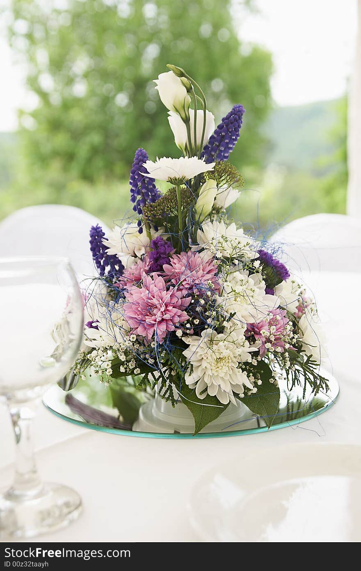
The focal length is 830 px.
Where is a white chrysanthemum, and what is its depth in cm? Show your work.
Position in the image: (215, 366)
Endpoints: (201, 335), (234, 403)
Size in pixels = sqrt((234 - 201)^2 + (403 - 335)^2) = 76 px
Real size ≈ 7.0 cm
Depth = focal length * real size / size in pixels = 830 * 7.0 / 76 = 76.4 cm
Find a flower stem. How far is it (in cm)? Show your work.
Position in the image: (204, 111)
Endpoints: (189, 75), (199, 156)
Size in pixels = sqrt((199 - 189)^2 + (156 - 75)^2) = 82 px
Real size ≈ 8.1 cm
Depth = focal length * real size / size in pixels = 830 * 8.1 / 82 = 82.0 cm
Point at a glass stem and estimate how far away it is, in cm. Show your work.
Position in the image: (24, 451)
Endpoints: (20, 404), (27, 496)
Size in pixels = sqrt((27 - 20)^2 + (496 - 404)^2) = 92 px
Real size ≈ 7.2 cm
Depth = focal length * real size / size in pixels = 830 * 7.2 / 92 = 65.0 cm
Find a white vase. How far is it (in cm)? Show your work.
Position in the image: (184, 417)
Endpoints: (138, 417), (250, 416)
Size in pixels = sqrt((250 - 138)^2 + (417 - 416)^2) = 112 px
Real size ≈ 10.7 cm
Depth = focal length * real size / size in pixels = 830 * 10.7 / 112 = 79.3 cm
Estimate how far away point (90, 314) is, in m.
0.85
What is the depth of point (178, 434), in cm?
76.3
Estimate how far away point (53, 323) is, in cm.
65.1
